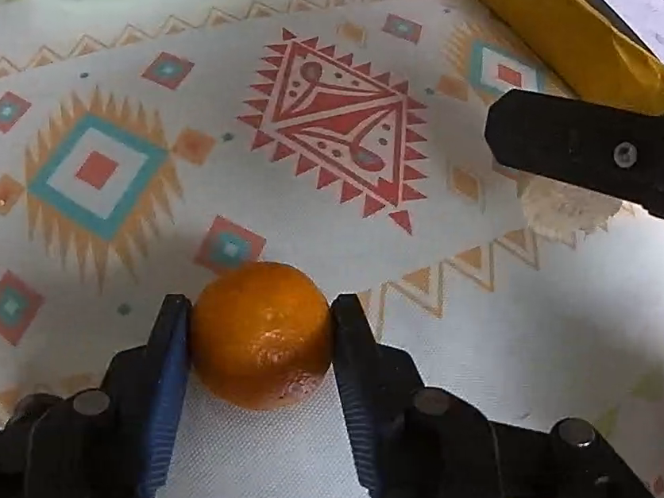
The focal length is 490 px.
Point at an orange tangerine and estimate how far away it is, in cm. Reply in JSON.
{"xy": [263, 335], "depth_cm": 10.1}
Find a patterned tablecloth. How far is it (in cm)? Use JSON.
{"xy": [106, 91], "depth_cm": 19.0}
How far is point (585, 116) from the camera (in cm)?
8.5
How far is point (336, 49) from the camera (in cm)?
21.0
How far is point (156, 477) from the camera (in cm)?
6.8
